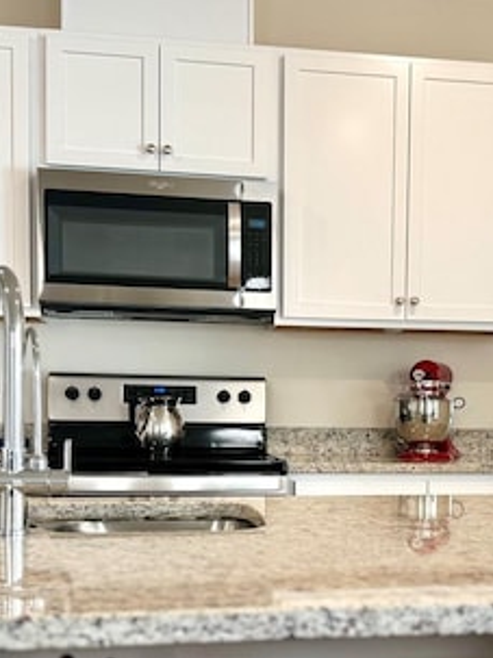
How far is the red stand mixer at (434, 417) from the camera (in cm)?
339.3
